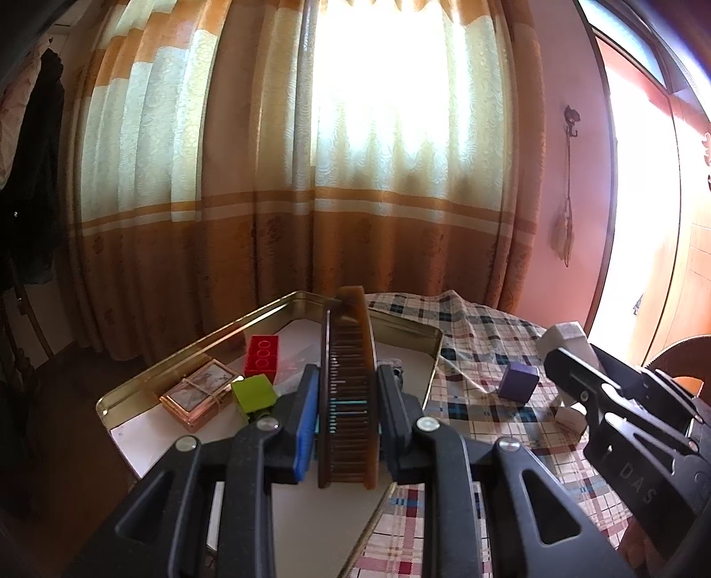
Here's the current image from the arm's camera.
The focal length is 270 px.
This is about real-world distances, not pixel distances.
Pixel (286, 258) and pixel (156, 196) are 0.549 meters apart.
Pixel (474, 312) and pixel (257, 247) are 0.596 meters apart.
Pixel (194, 283) and pixel (374, 101) are 0.779 meters apart.
Pixel (194, 283) appears at a camera distance of 0.798 meters.
